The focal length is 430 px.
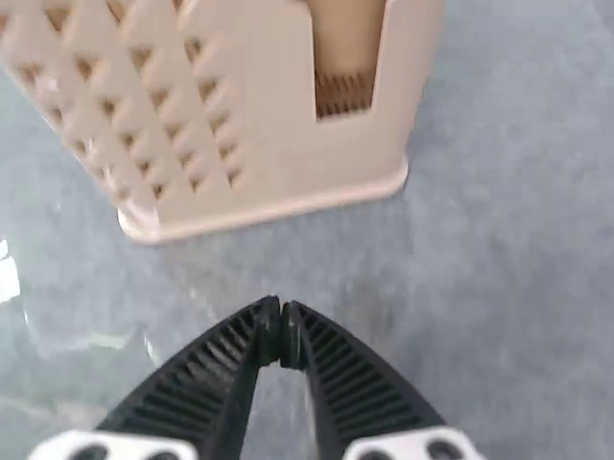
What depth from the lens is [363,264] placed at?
18.4cm

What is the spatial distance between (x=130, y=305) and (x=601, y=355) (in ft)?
0.610

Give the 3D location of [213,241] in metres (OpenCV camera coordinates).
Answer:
(-0.039, 0.007, 0.195)

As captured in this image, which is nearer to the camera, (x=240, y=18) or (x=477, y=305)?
(x=240, y=18)

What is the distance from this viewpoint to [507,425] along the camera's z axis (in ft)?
0.506

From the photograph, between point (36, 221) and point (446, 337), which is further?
point (36, 221)

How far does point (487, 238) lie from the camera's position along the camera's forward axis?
0.187 m

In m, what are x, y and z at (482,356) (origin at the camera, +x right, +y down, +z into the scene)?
(0.068, 0.049, 0.165)

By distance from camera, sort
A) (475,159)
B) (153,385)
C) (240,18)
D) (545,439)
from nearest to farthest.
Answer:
1. (153,385)
2. (240,18)
3. (545,439)
4. (475,159)

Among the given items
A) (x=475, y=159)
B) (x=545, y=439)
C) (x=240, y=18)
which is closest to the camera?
(x=240, y=18)

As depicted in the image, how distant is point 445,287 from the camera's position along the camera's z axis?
17.8 centimetres

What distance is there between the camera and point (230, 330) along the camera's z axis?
0.111m

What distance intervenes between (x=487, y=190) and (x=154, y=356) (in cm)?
16.0

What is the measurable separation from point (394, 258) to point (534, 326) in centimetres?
5.8

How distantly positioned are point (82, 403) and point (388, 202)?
0.150 m

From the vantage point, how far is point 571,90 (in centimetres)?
21.7

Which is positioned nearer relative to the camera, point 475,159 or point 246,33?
point 246,33

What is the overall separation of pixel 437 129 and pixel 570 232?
7.5 centimetres

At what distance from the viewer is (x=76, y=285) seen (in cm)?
19.2

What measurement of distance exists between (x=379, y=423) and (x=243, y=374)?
33 millimetres

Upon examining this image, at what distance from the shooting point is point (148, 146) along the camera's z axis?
0.159m

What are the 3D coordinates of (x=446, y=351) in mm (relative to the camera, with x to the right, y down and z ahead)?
(55, 48, 167)

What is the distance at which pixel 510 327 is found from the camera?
0.169 m
